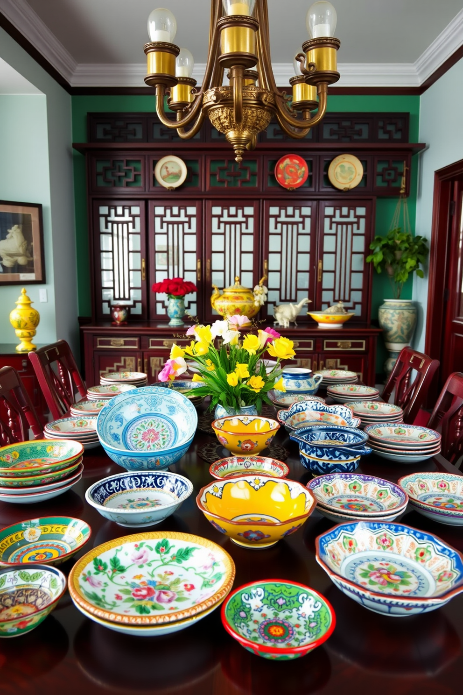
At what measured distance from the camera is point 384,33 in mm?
3389

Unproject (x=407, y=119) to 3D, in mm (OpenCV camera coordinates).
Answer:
(1431, -1852, 4000)

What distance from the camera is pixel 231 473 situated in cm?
118

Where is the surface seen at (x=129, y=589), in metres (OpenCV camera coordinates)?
(-0.16, 0.39, 0.78)

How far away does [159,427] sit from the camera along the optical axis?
1.43 metres

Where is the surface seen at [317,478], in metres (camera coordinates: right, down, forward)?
(0.20, 0.30, 1.13)

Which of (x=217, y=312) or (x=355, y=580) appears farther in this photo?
(x=217, y=312)

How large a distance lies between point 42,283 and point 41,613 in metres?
3.34

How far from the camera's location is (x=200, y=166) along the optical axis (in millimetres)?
3955

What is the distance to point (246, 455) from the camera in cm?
139

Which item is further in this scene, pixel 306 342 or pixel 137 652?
pixel 306 342

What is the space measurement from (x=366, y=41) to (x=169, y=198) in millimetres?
1838

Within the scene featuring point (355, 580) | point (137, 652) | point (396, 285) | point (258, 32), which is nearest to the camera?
point (137, 652)

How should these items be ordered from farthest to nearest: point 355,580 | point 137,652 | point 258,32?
1. point 258,32
2. point 355,580
3. point 137,652

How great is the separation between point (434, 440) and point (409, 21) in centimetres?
305

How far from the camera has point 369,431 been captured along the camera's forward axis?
1552 mm

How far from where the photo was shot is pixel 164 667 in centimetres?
66

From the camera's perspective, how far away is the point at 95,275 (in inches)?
164

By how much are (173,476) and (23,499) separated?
0.34 metres

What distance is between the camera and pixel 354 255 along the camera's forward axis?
412 centimetres

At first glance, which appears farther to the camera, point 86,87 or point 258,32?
point 86,87

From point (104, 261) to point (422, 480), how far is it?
3545 millimetres

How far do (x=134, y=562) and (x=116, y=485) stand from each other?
0.31 metres
